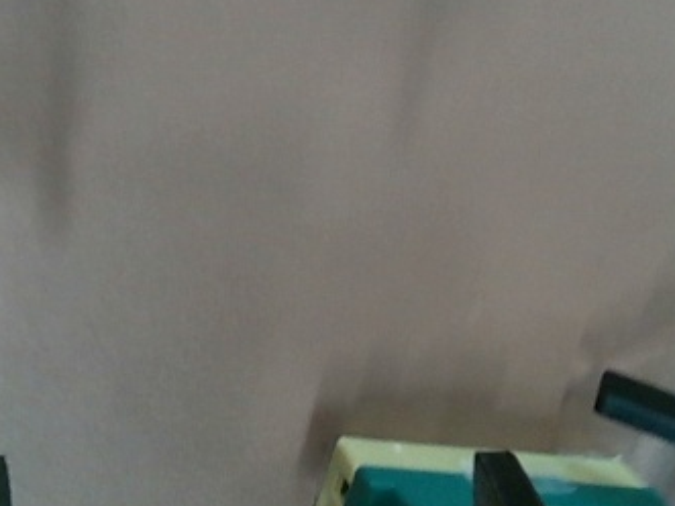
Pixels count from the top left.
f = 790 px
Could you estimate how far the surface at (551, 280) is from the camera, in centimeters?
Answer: 26.4 centimeters.
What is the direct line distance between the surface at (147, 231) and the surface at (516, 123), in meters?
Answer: I'd say 0.113 meters.
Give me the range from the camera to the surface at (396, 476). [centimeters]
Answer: Looks like 24.8 centimeters.
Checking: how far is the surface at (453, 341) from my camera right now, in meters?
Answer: Approximately 0.259 meters.
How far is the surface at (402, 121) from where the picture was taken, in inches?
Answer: The surface at (402, 121) sits about 8.8 inches away.
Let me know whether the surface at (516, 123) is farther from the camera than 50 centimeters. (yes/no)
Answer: no
